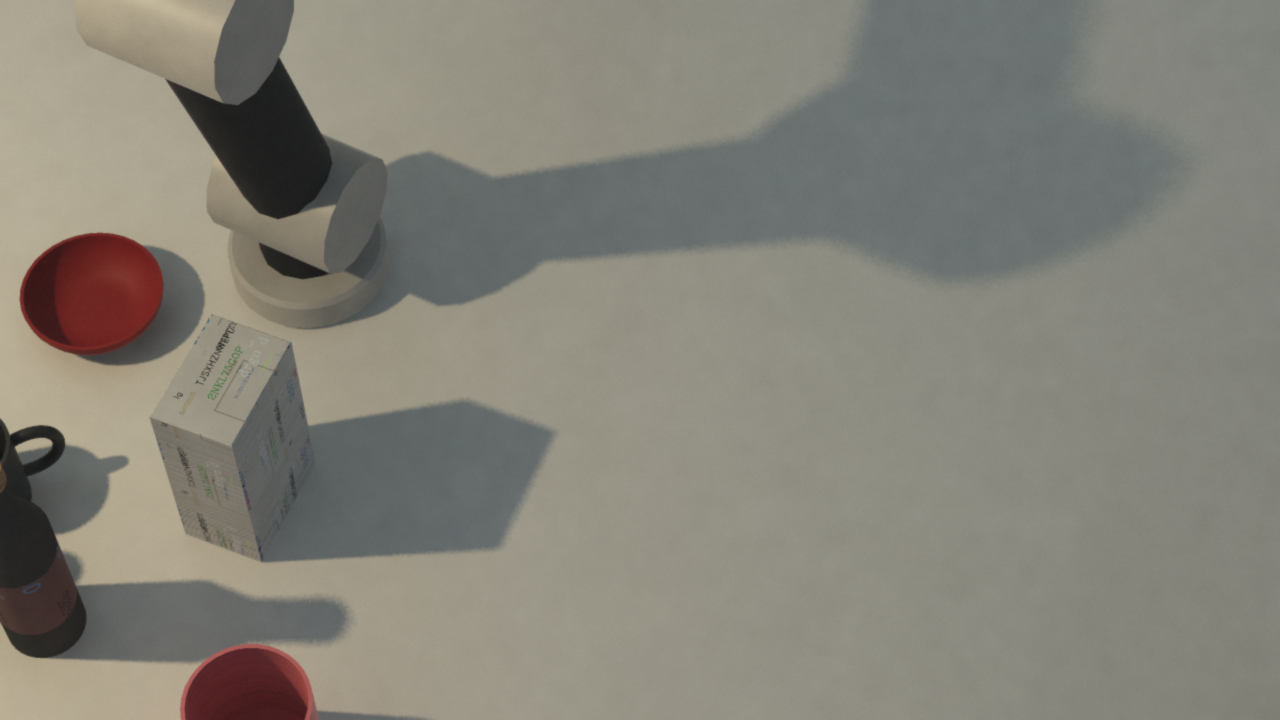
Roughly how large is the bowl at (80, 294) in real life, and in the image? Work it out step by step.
Actual size ≈ 11.3 cm
Opposite edges: (20, 294), (162, 294)
Size in the image = 162 - 20 = 142 px
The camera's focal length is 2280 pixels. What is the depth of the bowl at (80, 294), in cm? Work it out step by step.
Depth = focal length × actual size / size in the image = 2280 × 11.3 / 142 = 181.4 cm
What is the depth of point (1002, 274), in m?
1.912
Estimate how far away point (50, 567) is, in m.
1.617
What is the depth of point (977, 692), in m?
1.706
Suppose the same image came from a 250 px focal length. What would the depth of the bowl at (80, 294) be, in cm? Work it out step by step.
Depth = focal length × actual size / size in the image = 250 × 11.3 / 142 = 19.9 cm
